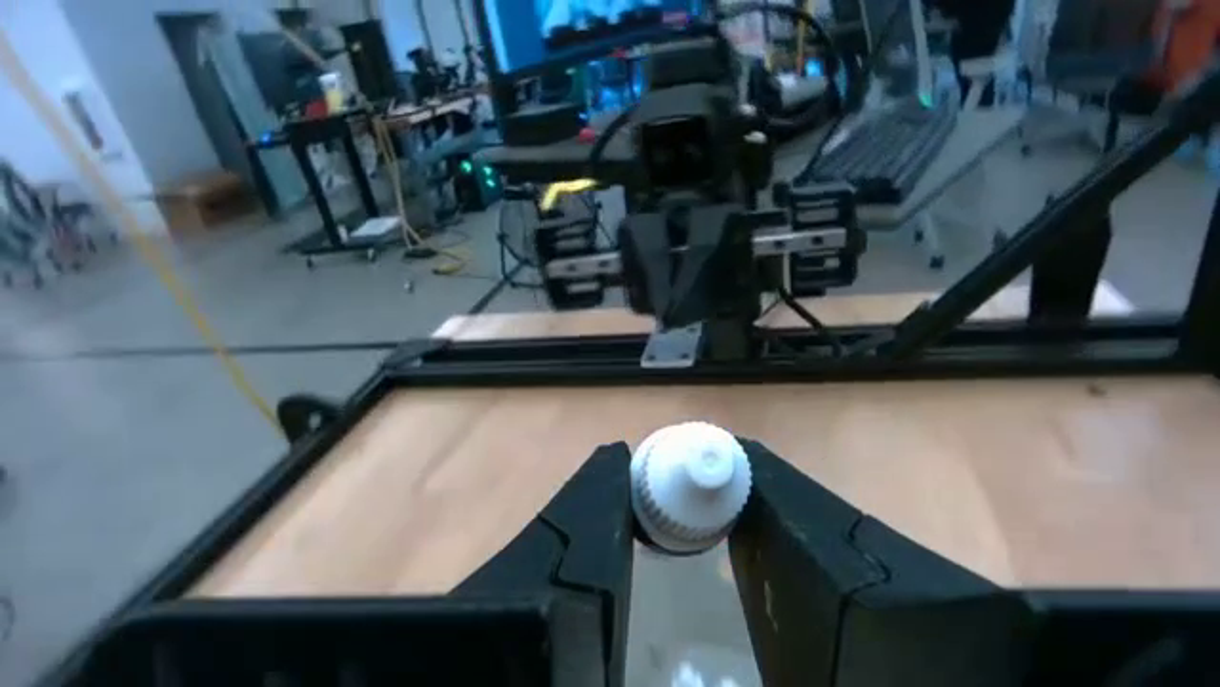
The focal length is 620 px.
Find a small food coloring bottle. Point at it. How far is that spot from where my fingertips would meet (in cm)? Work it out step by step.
Where the fingertips would meet: pixel (672, 458), depth ≈ 11.0 cm
Small food coloring bottle: pixel (689, 485), depth ≈ 7.5 cm
Forward = object depth - fingertip depth = 7.5 - 11.0 = -3.5 cm
Right of the fingertips ≈ -0.1 cm
Down from the fingertips ≈ -0.3 cm
Distance = √(forward² + right² + down²) = √((-3.5)² + (-0.1)² + (-0.3)²) = 3.5 cm
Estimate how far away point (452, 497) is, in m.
0.483
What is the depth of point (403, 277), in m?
3.541
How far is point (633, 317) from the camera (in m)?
0.715
